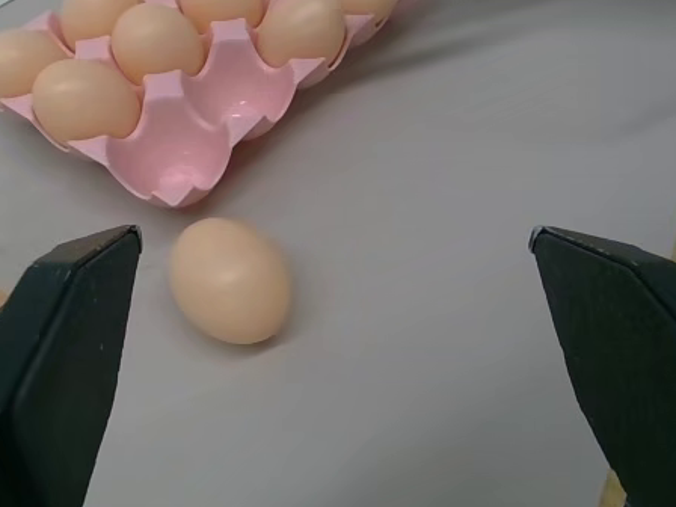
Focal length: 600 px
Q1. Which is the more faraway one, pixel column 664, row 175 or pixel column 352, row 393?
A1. Pixel column 664, row 175.

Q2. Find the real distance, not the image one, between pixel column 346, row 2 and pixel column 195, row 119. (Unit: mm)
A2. 98 millimeters.

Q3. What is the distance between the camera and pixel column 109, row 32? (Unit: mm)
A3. 260 millimeters.

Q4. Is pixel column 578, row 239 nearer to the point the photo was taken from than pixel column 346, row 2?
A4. Yes.

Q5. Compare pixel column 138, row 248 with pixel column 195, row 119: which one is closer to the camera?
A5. Pixel column 138, row 248.

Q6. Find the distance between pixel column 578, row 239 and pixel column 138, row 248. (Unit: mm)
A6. 71 millimeters.

